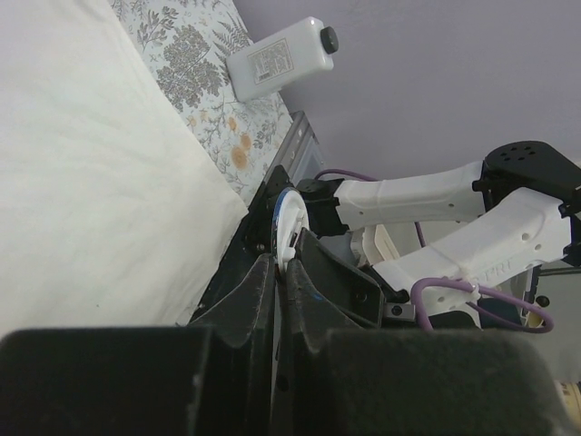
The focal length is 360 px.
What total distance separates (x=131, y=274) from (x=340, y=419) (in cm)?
37.9

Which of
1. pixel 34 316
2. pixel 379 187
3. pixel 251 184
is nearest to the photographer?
pixel 34 316

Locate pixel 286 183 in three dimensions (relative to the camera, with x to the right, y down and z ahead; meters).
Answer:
(0.006, -0.072, 0.675)

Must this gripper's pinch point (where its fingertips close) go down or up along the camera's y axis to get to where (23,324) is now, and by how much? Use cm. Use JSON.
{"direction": "down", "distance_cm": 6.5}

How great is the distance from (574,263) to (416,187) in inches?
7.14

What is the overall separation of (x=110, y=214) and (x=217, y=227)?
158 mm

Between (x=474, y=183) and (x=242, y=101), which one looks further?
(x=242, y=101)

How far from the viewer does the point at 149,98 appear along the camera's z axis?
0.428 meters

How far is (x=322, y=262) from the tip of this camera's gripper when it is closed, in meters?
0.030

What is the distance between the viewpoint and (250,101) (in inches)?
24.81

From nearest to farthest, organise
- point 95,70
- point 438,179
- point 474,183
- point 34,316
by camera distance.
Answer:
1. point 34,316
2. point 95,70
3. point 474,183
4. point 438,179

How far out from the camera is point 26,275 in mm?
290

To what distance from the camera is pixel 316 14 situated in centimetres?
64.7

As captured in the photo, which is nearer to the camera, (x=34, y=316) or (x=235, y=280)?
(x=34, y=316)

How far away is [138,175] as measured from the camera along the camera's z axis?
0.399 metres

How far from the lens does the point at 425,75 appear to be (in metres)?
0.677

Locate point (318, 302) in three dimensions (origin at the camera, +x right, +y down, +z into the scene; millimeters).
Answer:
(9, 21, 95)

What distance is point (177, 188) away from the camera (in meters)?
0.447

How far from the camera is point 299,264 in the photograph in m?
0.130

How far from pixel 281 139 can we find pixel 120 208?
0.405 meters

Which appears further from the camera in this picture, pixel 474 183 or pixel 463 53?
pixel 463 53

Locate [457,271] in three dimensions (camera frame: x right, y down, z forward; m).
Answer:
(0.153, 0.044, 0.312)

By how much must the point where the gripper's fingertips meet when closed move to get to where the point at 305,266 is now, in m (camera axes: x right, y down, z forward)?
(0.011, 0.002, 0.007)

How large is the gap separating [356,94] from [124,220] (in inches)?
21.68

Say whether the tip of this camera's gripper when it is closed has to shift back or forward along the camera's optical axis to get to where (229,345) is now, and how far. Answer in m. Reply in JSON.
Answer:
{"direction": "back", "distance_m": 0.108}

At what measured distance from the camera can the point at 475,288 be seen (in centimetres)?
31.3

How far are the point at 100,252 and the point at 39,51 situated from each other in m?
0.195
